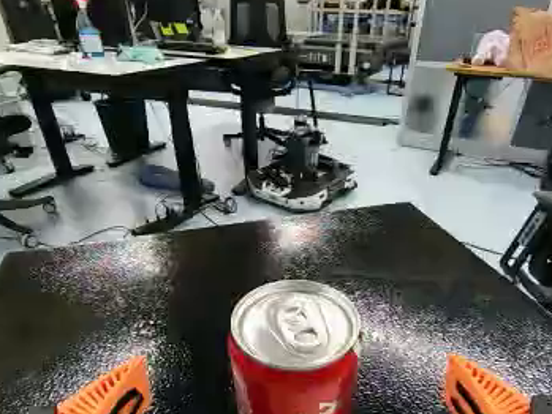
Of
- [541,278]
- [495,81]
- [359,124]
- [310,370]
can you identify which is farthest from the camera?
[359,124]

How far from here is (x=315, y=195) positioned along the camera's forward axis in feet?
7.30

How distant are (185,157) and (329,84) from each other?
424.3 cm

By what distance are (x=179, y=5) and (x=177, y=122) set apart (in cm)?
60.2

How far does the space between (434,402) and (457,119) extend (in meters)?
3.38

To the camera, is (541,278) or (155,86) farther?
(155,86)

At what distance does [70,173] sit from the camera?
2804 mm

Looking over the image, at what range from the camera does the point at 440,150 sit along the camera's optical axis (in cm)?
290.5

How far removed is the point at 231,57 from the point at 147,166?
1.31 m

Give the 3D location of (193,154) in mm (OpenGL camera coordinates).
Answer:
(-433, 263, -2142)

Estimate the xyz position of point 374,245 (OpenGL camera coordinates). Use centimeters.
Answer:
(10.6, -4.3, -40.0)

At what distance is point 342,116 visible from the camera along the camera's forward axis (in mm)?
4427

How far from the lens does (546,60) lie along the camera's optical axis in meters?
2.32

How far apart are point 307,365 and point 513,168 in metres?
3.53

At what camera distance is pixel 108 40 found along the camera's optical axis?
2031 millimetres

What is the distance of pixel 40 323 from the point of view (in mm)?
292

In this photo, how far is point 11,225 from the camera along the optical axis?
1.96m

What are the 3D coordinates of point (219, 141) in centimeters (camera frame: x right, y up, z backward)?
(-49.7, 55.2, -359.7)

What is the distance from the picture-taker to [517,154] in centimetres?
303.5

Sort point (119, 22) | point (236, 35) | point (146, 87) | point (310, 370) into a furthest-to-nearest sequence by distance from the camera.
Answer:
point (236, 35) > point (119, 22) > point (146, 87) > point (310, 370)

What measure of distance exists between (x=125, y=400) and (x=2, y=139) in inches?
80.44

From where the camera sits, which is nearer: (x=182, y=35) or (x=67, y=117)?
(x=182, y=35)

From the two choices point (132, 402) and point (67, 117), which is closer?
point (132, 402)
